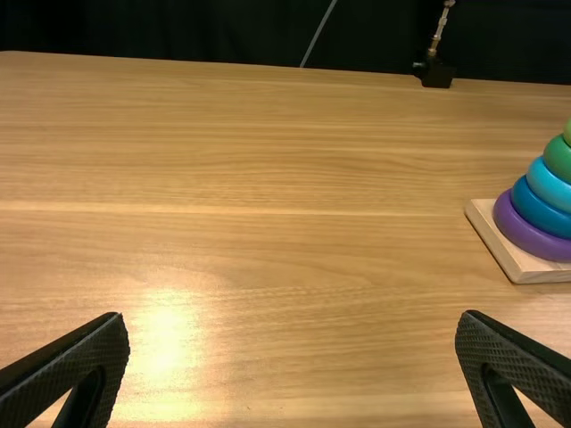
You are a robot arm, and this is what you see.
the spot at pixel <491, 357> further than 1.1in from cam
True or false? True
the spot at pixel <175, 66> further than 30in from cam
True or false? False
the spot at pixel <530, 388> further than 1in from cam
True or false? True
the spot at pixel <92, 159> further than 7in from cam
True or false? True
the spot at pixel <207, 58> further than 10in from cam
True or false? True
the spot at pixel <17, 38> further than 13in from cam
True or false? True
